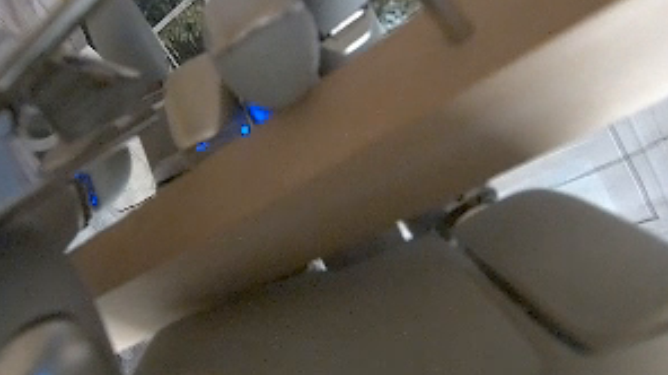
> How much distance separates the camera from point (614, 204)?
Options: 54.3 centimetres | 27.8 centimetres | 106.2 centimetres
54.3 centimetres
> which is deeper point (648, 132) or point (407, 14)
Options: point (648, 132) | point (407, 14)
point (648, 132)
> What's the as-the-crow-flies distance from point (407, 14) to point (664, 107)?
Options: 54.4 centimetres | 23.2 centimetres | 35.5 centimetres
23.2 centimetres
